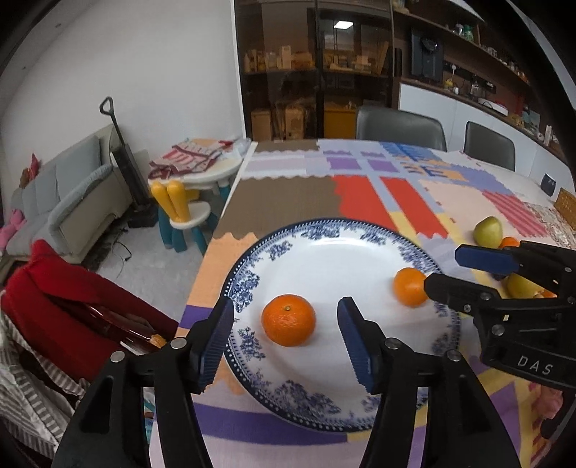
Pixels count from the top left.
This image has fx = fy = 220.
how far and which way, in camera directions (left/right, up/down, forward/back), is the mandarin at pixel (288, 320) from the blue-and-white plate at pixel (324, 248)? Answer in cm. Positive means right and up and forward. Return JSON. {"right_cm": -4.0, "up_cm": -4.8, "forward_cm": -9.1}
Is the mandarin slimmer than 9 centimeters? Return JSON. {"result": true}
